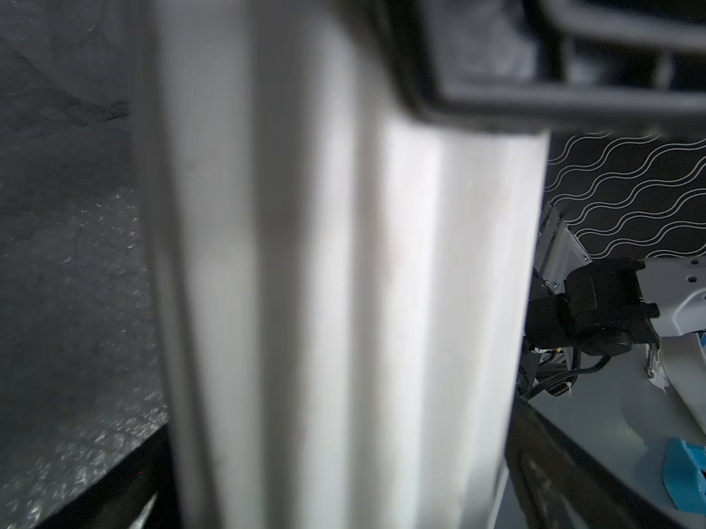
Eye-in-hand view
### Can you tell how far the spot at pixel (x=9, y=492) is from the camera?
a) 9.8 cm b) 5.5 cm c) 17.4 cm
c

### Give an estimate of the distance between the spot at pixel (x=640, y=448) and the spot at pixel (x=627, y=196).
a) 262.2 cm b) 39.6 cm c) 74.3 cm d) 139.6 cm
b

### What is the distance between the camera and the spot at pixel (x=26, y=434)?
a) 71.6 cm b) 45.3 cm c) 18.2 cm d) 28.7 cm
c

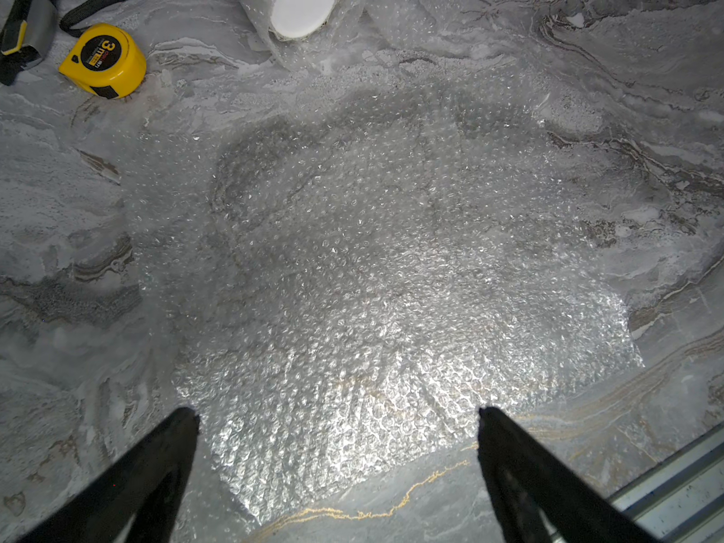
### Can you tell how far the spot at pixel (x=618, y=416) is from the camera?
a) 28.8 cm b) 49.9 cm
a

### Give an estimate of the distance between the spot at pixel (x=360, y=434) and the spot at pixel (x=179, y=450).
a) 18.5 cm b) 36.7 cm
a

### What is the distance between the camera and the spot at pixel (x=360, y=434)?
a) 12.5 cm b) 25.2 cm c) 17.8 cm d) 35.8 cm
b

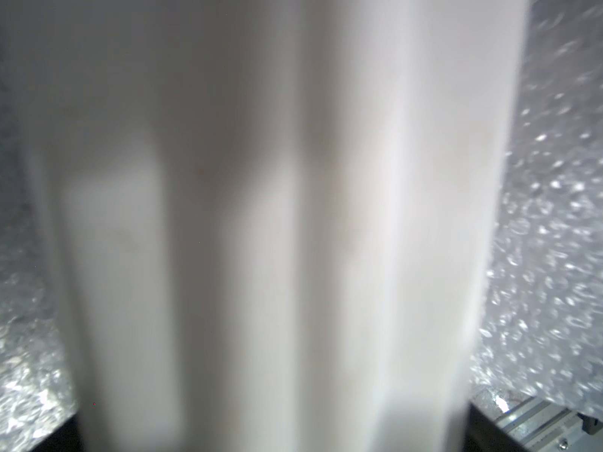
### Can you tell how far the spot at pixel (x=37, y=281) is from the camera?
a) 6.0 cm b) 10.0 cm
b

### Give an estimate of the distance between the spot at pixel (x=1, y=180) and the spot at pixel (x=37, y=281).
a) 8.3 cm b) 4.0 cm c) 1.9 cm
b

### What is the distance between the camera and the spot at pixel (x=112, y=429)?
a) 6.9 cm b) 12.0 cm
a

